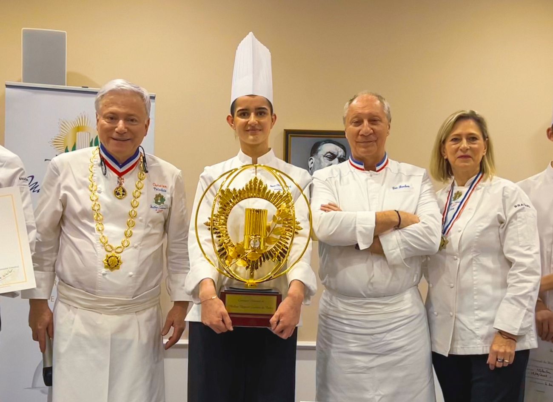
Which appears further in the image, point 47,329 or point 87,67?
point 87,67

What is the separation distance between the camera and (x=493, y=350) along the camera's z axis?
5.83 feet

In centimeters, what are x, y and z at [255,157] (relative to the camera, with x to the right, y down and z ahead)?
(-8, -17, 185)

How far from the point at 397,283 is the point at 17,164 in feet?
4.75

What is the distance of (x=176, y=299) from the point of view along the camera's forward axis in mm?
1958

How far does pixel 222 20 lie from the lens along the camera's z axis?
3.23 m

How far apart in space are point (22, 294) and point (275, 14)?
236cm

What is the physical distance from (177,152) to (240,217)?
163 cm

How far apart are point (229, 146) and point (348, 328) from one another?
171 cm

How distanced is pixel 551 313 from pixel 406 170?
0.85 m

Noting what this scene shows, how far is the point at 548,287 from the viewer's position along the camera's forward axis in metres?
2.01

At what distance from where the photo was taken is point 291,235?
1.66 m

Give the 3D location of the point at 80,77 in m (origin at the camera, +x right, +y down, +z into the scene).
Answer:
(-1.28, -0.81, 3.14)

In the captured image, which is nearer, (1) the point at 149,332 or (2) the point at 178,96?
(1) the point at 149,332

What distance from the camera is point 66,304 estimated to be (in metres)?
1.80

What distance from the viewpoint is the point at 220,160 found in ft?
10.6

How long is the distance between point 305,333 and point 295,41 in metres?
1.98

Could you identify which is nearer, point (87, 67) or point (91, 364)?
point (91, 364)

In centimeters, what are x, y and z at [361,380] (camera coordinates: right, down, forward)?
(33, 69, 186)

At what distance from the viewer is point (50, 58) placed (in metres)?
2.88

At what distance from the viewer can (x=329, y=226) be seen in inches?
70.4
